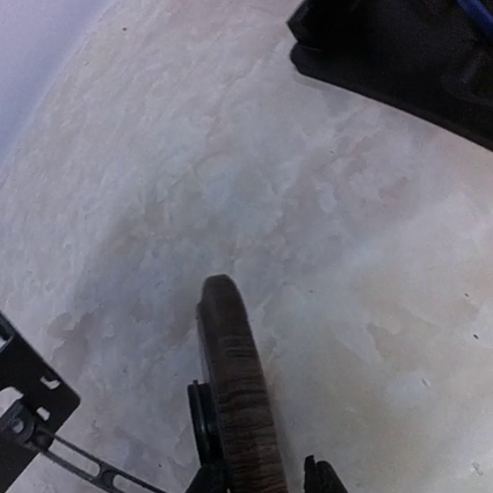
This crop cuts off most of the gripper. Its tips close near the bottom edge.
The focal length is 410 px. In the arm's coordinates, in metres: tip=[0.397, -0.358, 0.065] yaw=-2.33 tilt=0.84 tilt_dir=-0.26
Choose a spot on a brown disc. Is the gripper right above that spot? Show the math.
Brown disc: pixel (236, 391)
Going straight down, the gripper lands at: (265, 478)
Error right in the picture ≈ 0.001 m
Error up in the picture ≈ 0.022 m
Picture right, in the arm's axes = (cos(yaw), sin(yaw)) = (cos(-2.33), sin(-2.33)) = (-0.688, -0.725)
Picture up, in the arm's axes = (-sin(yaw), cos(yaw)) = (0.725, -0.688)
Move = error right × picture right + error up × picture up = 0.001 × (-0.688, -0.725) + 0.022 × (0.725, -0.688) = (0.015, -0.016) m
New position = tip + move = (0.397, -0.358) + (0.015, -0.016) = (0.412, -0.374) m
Distance to move = √(0.015² + (-0.016)²) = 0.022 m
Lined up (within 0.02 m)? 0.022 ≥ 0.02, so no
